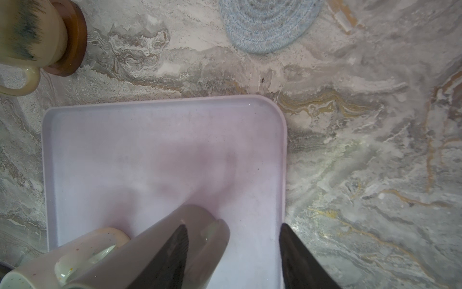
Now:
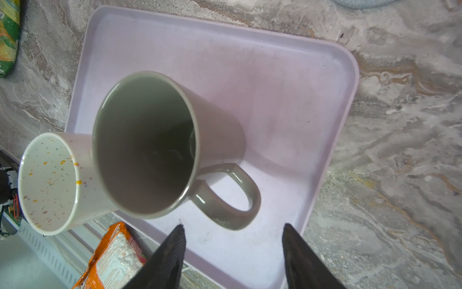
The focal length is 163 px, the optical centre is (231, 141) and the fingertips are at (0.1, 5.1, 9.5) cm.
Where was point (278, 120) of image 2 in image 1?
[231, 175]
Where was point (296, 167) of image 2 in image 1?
[260, 216]
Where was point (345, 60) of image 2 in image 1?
[269, 106]
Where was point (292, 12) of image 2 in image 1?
[214, 70]
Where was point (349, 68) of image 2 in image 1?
[275, 112]
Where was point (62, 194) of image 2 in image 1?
out of view
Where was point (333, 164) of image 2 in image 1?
[292, 203]
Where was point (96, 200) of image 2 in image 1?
out of view
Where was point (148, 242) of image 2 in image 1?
out of view
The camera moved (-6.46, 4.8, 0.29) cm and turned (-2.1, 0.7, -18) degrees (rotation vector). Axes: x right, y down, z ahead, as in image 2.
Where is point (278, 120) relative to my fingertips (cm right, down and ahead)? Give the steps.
Match in image 1: (231, 175)
Lens distortion: small
With the camera's turn undone = (231, 175) rotated by (2.1, -0.7, 18) degrees = (220, 167)
Parallax in x = 220 − 278 = -58 px
Pixels from centre = 220 − 231 = -11 px
Depth = (focal length × move right − pixels from centre × move ahead) / parallax = (163 × (-6.46) − (-11) × 0.29) / (-58) = (-1052.98 − (-3.19)) / (-58) = -1049.79 / (-58) = 18.1 cm
Right of the camera = (x − centre x) × depth / focal length = (278 − 231) × 18.1 / 163 = 5.2 cm
Down from the camera = (y − centre y) × depth / focal length = (120 − 141) × 18.1 / 163 = -2.3 cm
Offset = (right, down, depth) − fingertips = (5.2, -2.3, 18.1) − (0.1, 5.1, 9.5) = (5.1, -7.4, 8.6) cm
Between the fingers? no
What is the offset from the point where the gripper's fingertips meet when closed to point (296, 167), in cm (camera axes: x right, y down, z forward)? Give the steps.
Match in image 1: (260, 216)
Lens distortion: small
With the camera's turn undone = (260, 216) rotated by (2.1, -0.7, 18) degrees = (234, 214)
Parallax in x = 234 − 296 = -62 px
Pixels from centre = 234 − 231 = 3 px
Depth = (focal length × move right − pixels from centre × move ahead) / parallax = (163 × (-6.46) − 3 × 0.29) / (-62) = (-1052.98 − 0.87) / (-62) = -1053.85 / (-62) = 17.0 cm
Right of the camera ≈ 6.8 cm
Down from the camera ≈ 2.5 cm
Offset = (right, down, depth) − fingertips = (6.8, 2.5, 17.0) − (0.1, 5.1, 9.5) = (6.7, -2.6, 7.5) cm
Between the fingers? no
